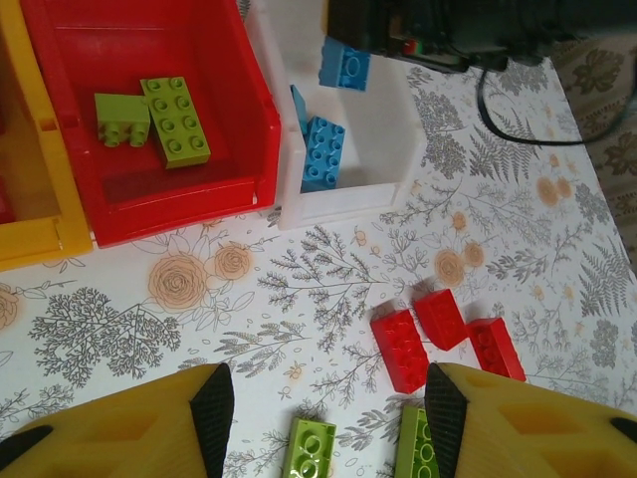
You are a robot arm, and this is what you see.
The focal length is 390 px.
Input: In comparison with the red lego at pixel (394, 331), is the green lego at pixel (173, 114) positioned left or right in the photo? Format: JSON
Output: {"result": "left"}
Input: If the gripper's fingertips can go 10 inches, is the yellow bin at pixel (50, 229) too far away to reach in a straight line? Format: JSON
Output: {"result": false}
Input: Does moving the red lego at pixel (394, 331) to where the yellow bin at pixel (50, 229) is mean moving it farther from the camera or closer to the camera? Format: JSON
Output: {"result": "closer"}
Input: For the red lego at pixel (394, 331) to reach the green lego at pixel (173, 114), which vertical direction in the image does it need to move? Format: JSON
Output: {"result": "up"}
